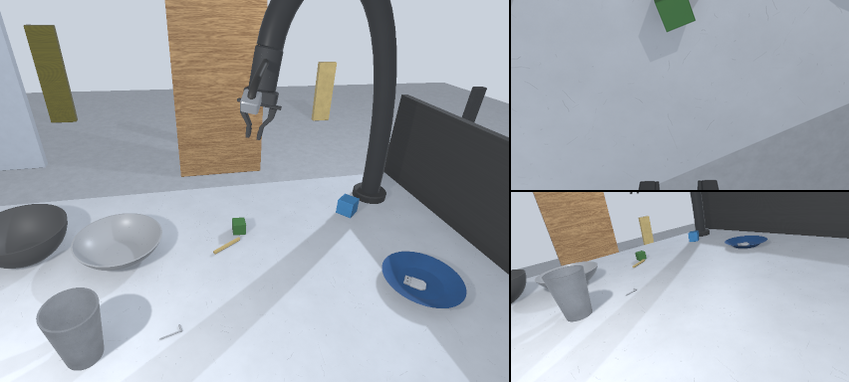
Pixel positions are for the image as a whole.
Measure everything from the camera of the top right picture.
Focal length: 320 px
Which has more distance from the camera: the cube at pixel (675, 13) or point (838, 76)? Point (838, 76)
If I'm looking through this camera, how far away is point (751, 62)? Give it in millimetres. 368 millimetres
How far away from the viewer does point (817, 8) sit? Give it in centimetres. 35 centimetres
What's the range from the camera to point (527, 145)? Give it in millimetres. 383 millimetres
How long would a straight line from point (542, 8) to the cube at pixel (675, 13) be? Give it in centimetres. 13 centimetres
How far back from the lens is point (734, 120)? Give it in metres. 0.41 metres
